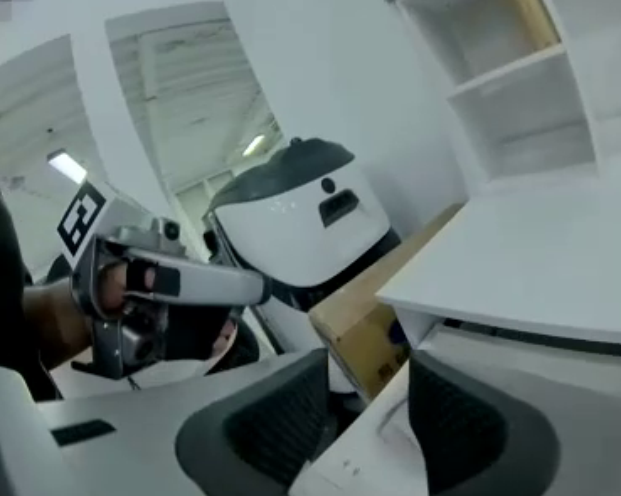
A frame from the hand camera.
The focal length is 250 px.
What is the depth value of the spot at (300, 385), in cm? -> 9.1 cm.
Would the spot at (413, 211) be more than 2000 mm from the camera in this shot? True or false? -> False.
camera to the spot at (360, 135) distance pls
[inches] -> 40.7 in.
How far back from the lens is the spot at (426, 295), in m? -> 0.319 m.
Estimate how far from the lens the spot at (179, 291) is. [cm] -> 16.6 cm.
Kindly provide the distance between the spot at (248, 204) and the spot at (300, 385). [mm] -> 752 mm.
